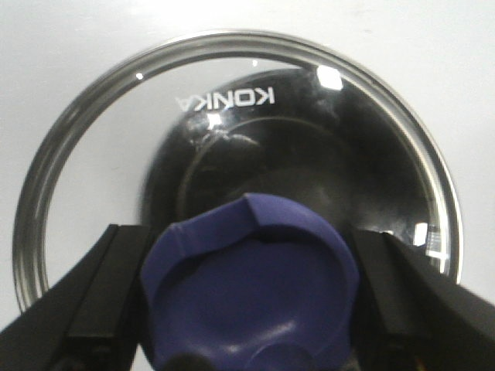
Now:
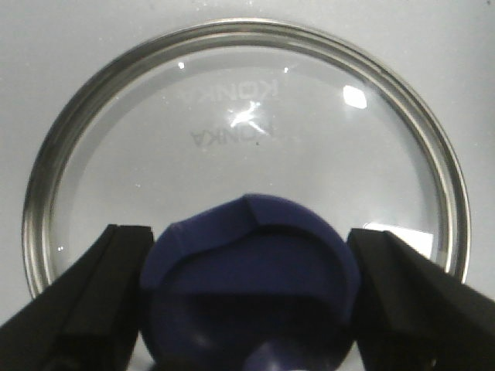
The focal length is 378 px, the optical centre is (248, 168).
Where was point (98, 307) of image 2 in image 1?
on the gripper
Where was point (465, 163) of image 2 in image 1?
hidden
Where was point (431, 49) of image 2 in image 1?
[92, 192]
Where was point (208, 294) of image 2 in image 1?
moved
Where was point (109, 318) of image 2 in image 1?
on the gripper
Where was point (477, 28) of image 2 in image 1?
[114, 177]
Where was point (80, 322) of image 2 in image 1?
on the gripper
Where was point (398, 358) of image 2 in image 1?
on the gripper
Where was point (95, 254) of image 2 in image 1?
on the gripper
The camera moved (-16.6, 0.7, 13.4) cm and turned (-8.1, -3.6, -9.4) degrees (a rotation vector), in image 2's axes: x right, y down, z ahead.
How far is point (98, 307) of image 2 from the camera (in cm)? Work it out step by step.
Match in image 1: it moves with the camera, so can't triangulate
Estimated depth ≈ 7.7 cm
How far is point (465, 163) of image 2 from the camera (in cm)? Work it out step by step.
Match in image 1: hidden, so can't triangulate
Estimated depth ≈ 15.4 cm
